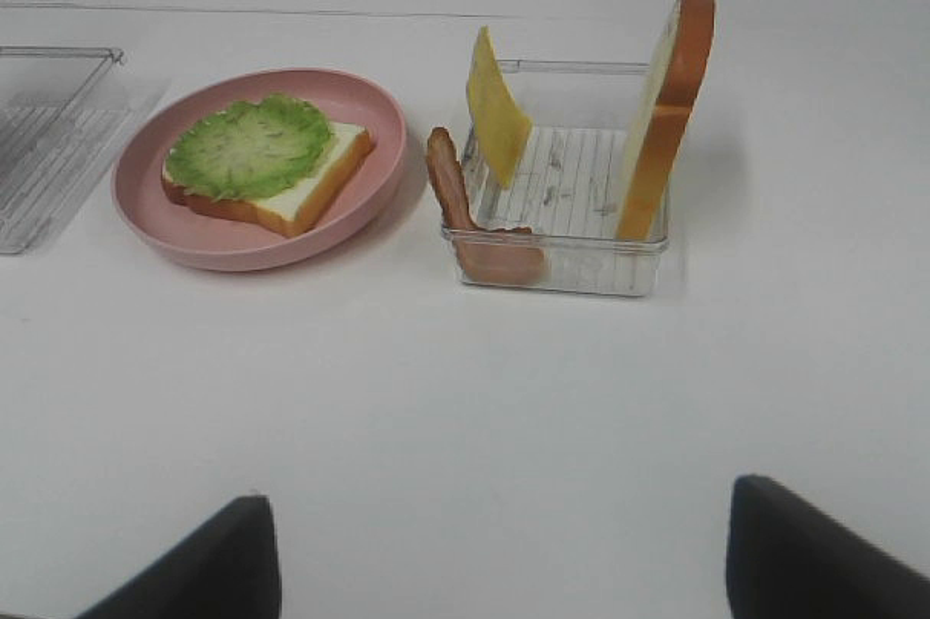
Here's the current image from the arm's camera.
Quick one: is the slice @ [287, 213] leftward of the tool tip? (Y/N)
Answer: Y.
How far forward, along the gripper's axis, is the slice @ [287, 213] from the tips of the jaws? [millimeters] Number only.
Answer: 400
